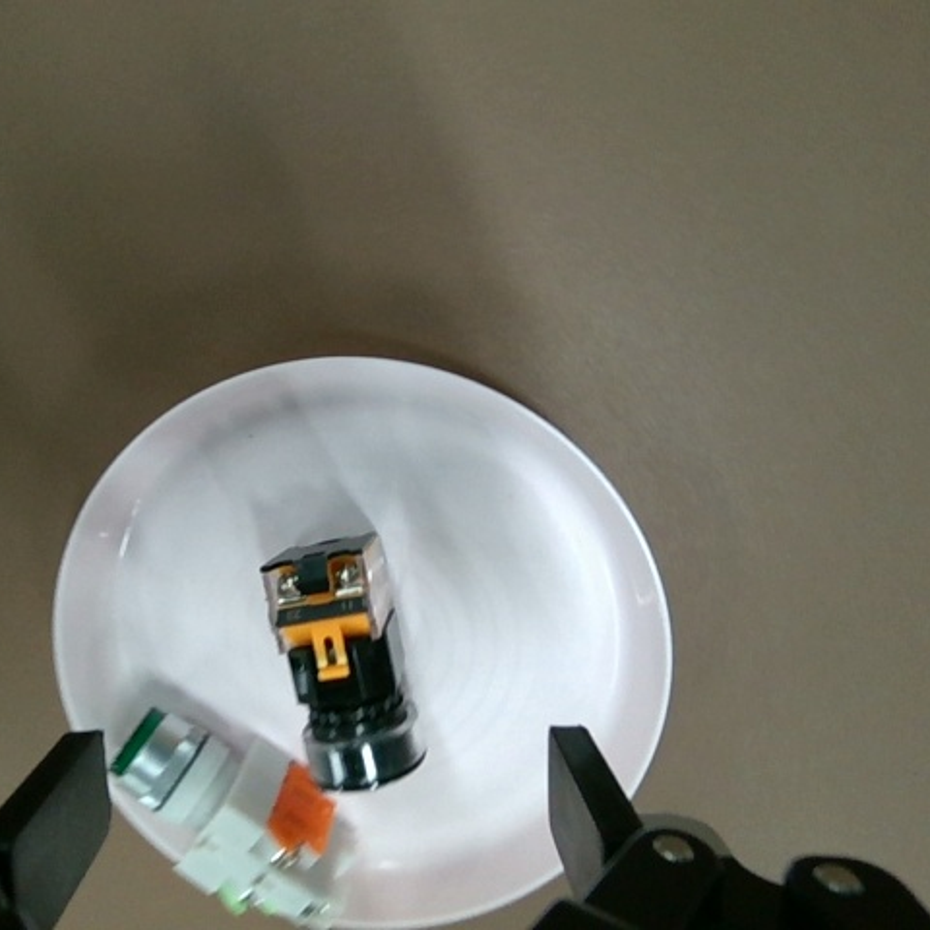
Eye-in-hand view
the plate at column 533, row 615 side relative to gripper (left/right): Right
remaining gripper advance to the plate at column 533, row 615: 0.064 m
